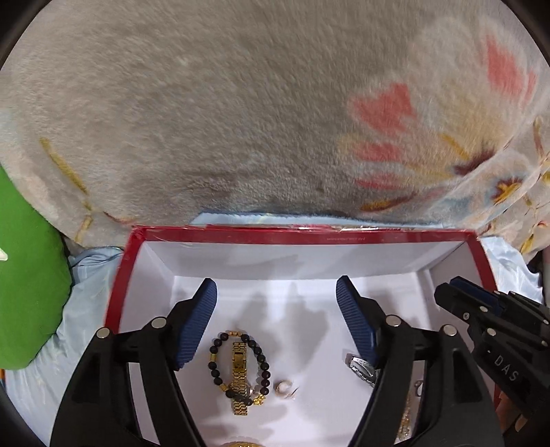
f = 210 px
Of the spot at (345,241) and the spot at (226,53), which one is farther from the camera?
the spot at (345,241)

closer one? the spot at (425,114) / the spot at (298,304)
the spot at (425,114)

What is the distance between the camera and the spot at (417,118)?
10.0 centimetres

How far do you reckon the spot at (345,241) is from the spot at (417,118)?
10.4 centimetres

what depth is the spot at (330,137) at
12.4 centimetres

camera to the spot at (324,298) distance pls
20.1 centimetres

